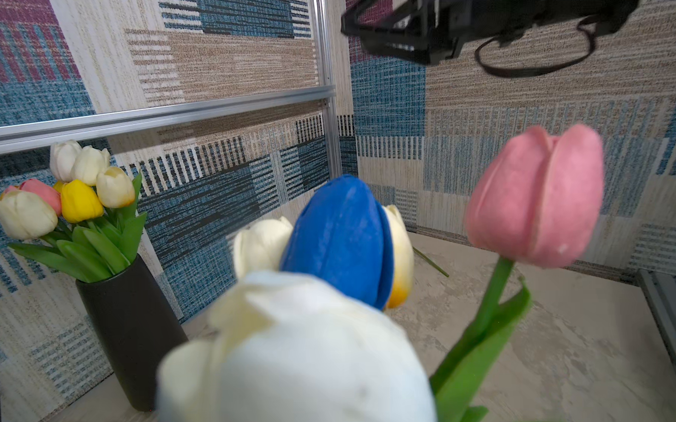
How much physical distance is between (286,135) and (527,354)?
0.667 m

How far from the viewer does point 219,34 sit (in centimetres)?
50.8

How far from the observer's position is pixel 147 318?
1.119 ft

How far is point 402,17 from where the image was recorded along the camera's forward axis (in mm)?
265

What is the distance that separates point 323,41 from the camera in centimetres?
71.8

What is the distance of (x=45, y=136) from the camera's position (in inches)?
12.44

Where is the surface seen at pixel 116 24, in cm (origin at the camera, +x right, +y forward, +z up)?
(-34.8, 38.0, 27.5)

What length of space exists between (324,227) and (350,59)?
75.7 cm

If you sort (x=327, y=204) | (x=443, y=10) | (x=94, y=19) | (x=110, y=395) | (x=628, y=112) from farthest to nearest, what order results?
(x=628, y=112)
(x=110, y=395)
(x=94, y=19)
(x=443, y=10)
(x=327, y=204)

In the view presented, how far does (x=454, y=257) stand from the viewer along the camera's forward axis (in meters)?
0.626

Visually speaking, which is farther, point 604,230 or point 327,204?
point 604,230

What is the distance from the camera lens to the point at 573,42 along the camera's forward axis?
0.467m

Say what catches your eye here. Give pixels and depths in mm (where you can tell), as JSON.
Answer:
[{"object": "pink tulip", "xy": [536, 196]}, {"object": "black vase", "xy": [132, 329], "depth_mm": 327}]

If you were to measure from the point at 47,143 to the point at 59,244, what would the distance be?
0.155m

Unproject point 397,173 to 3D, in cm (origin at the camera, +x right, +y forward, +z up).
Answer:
(17.5, 76.7, 10.5)

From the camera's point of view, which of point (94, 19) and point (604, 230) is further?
point (604, 230)

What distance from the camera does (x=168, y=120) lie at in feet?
1.371

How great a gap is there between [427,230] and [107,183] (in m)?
0.727
